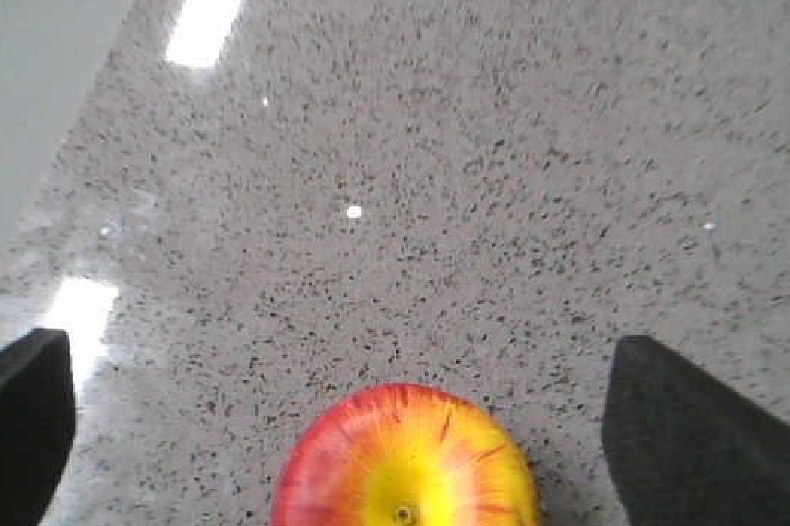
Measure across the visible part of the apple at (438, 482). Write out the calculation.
Physical span ≈ 6.5 cm
Edge pixels: (277, 482), (534, 482)
Span in pixels = 534 - 277 = 257 px
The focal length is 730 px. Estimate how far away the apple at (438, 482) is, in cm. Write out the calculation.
Depth = focal length · physical span / span in pixels = 730 · 6.5 / 257 = 18.5 cm
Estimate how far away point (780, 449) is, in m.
0.077
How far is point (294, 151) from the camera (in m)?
0.310
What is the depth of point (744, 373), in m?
0.259
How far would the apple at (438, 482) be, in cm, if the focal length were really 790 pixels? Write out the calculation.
Depth = focal length · physical span / span in pixels = 790 · 6.5 / 257 = 20.0 cm
